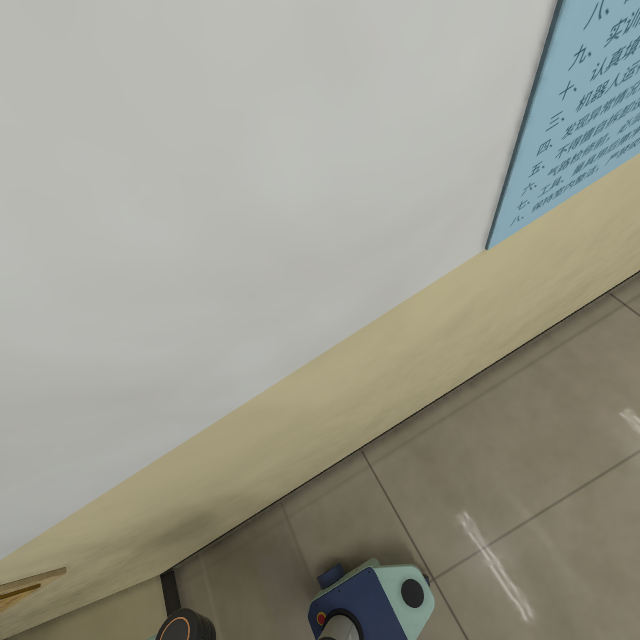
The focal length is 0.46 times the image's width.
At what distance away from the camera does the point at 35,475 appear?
445mm

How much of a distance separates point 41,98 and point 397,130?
267 millimetres

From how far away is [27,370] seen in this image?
303mm

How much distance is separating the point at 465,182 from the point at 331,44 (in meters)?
0.264

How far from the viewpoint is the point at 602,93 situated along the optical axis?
38.9cm

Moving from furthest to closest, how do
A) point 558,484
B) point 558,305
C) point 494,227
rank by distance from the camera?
point 558,484 > point 558,305 > point 494,227

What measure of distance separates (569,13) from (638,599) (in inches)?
86.23

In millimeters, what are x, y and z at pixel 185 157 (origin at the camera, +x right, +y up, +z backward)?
(-99, 119, -227)

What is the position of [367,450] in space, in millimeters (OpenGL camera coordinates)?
(294, -807, -1914)

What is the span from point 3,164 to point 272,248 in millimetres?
204

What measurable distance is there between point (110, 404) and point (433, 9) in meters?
0.525

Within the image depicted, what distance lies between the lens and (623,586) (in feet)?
4.549

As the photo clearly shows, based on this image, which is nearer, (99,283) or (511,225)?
(99,283)

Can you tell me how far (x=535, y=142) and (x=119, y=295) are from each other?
20.49 inches

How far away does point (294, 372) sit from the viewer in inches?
23.63

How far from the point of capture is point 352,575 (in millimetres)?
1496

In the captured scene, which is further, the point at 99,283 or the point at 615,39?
the point at 615,39

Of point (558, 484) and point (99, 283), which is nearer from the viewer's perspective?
point (99, 283)

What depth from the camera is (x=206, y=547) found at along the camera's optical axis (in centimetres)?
187.1

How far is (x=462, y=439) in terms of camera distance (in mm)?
1795

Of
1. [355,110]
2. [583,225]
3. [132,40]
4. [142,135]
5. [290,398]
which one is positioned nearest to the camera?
[132,40]

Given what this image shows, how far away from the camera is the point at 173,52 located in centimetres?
18.2

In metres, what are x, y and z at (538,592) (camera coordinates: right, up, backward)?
(1.026, -1.279, -1.454)
